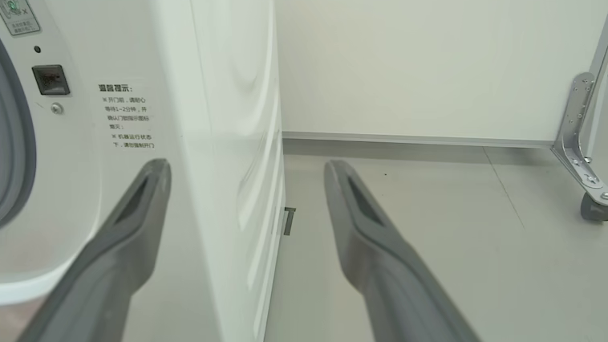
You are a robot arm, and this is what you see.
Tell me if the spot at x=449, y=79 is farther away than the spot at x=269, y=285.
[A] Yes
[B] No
A
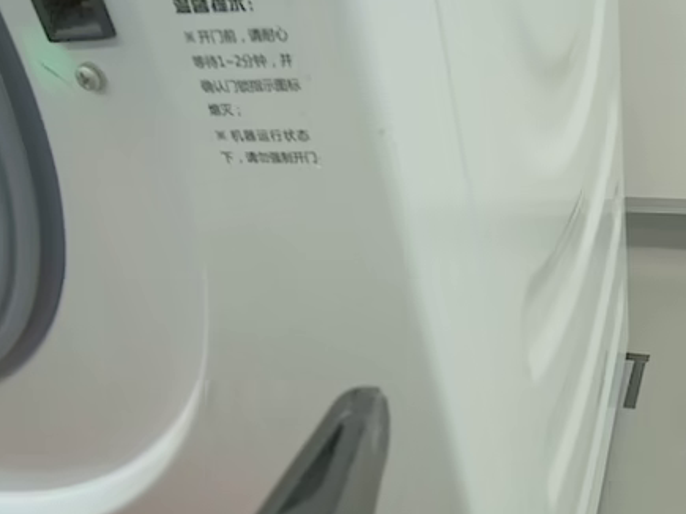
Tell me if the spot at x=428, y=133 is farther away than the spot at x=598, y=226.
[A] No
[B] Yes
A
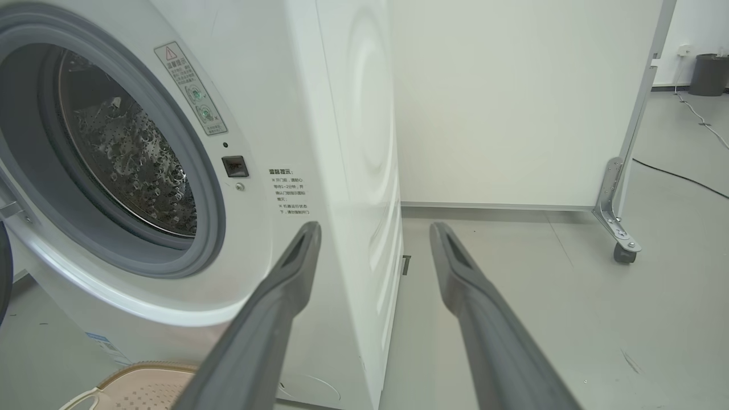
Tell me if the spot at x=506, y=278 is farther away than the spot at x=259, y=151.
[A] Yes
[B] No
A
